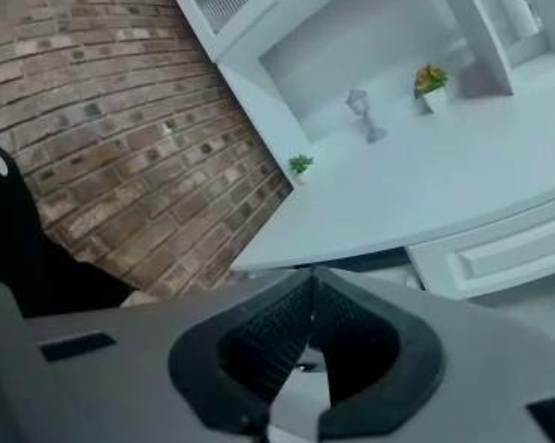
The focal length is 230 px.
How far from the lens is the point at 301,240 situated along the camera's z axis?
467mm

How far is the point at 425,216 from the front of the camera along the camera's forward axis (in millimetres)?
283

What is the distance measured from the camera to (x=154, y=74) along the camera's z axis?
59.9cm

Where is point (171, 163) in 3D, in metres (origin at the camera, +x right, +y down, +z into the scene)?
(-0.311, -0.153, 0.625)

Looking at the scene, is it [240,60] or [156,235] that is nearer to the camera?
[156,235]

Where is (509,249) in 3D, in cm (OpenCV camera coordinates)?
(30.0, 6.0, 21.8)

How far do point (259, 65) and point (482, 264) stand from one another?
3.087 ft

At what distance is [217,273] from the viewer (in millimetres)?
675

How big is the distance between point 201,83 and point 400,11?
2.570 ft

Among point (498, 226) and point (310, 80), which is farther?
point (310, 80)

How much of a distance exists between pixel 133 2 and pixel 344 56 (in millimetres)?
841

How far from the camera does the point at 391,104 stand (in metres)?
0.642

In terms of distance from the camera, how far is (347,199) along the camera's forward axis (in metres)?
0.485

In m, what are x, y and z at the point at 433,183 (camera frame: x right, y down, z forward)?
(0.258, -0.052, 0.321)

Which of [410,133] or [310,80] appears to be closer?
[410,133]

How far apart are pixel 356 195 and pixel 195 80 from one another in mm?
706

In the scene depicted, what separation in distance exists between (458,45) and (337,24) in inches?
18.04

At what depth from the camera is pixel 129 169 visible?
537 mm

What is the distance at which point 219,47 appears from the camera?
22.51 inches

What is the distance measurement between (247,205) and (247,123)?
351mm

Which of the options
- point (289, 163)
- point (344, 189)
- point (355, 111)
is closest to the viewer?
point (344, 189)

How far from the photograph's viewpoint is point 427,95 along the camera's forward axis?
51.7 cm

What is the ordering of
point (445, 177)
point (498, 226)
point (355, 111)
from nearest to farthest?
point (498, 226) → point (445, 177) → point (355, 111)
